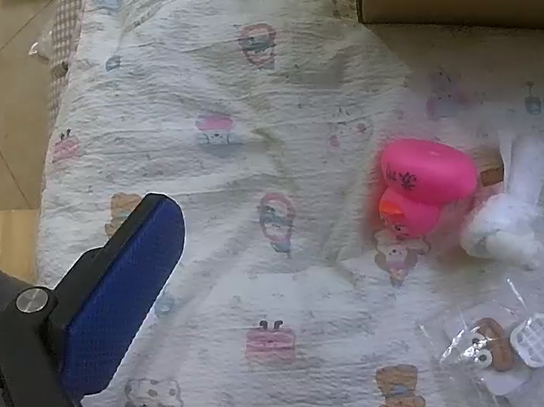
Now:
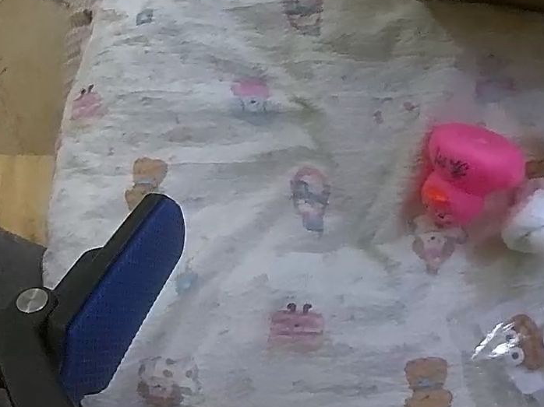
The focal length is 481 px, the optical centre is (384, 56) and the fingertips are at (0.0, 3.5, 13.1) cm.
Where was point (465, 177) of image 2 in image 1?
[416, 188]
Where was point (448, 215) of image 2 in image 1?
[404, 227]
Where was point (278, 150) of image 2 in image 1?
[243, 179]
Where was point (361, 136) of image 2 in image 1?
[319, 160]
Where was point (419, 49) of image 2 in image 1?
[369, 73]
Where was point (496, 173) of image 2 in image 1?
[448, 183]
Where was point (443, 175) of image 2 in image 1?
[396, 189]
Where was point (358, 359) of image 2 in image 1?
[331, 370]
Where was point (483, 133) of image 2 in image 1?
[435, 146]
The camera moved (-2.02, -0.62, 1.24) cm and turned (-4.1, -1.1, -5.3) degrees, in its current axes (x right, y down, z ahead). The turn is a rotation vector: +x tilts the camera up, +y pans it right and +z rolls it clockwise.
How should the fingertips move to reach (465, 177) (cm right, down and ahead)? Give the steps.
In image 1: (416, 188)
Lens distortion: small
Without the rotation = (416, 188) rotated by (4.1, 1.1, 5.3) degrees = (414, 155)
Shift in x = 414 − 465 = -51 px
Pixels from centre = 414 − 384 = 30 px
Depth = (focal length × move right − pixels from centre × move ahead) / shift = (481 × (-2.02) − 30 × 1.24) / (-51) = (-971.62 − 37.2) / (-51) = -1008.82 / (-51) = 19.8 cm
Right of the camera = (x − centre x) × depth / focal length = (465 − 384) × 19.8 / 481 = 3.3 cm
Down from the camera = (y − centre y) × depth / focal length = (177 − 56) × 19.8 / 481 = 5.0 cm
Offset = (right, down, depth) − fingertips = (3.3, 5.0, 19.8) − (0.0, 3.5, 13.1) = (3.3, 1.5, 6.7) cm
Would the fingertips close on that exact spot? no
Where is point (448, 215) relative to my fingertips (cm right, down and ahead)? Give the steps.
In image 1: (404, 227)
Lens distortion: small
Without the rotation = (404, 227) rotated by (4.1, 1.1, 5.3) degrees = (399, 191)
Shift in x = 399 − 448 = -49 px
Pixels from centre = 399 − 384 = 15 px
Depth = (focal length × move right − pixels from centre × move ahead) / shift = (481 × (-2.02) − 15 × 1.24) / (-49) = (-971.62 − 18.6) / (-49) = -990.22 / (-49) = 20.2 cm
Right of the camera ≈ 2.8 cm
Down from the camera ≈ 7.0 cm
Offset = (right, down, depth) − fingertips = (2.8, 7.0, 20.2) − (0.0, 3.5, 13.1) = (2.8, 3.5, 7.1) cm
Would the fingertips close on that exact spot? no
